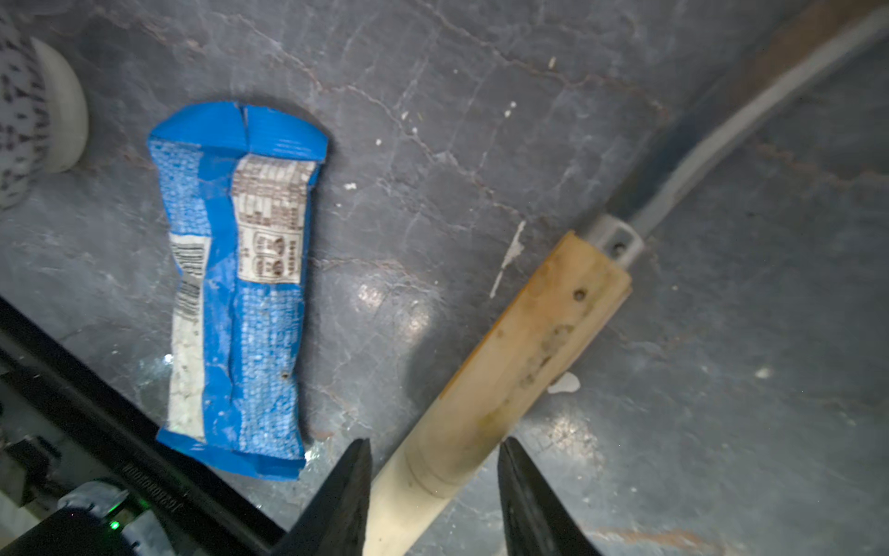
### The pale wooden handle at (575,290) on the left side of the tool?
No

### The blue packet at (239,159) on the left side of the tool?
Yes

### Along the approach axis only, how far from the fingertips to the blue packet?
Around 0.045 meters

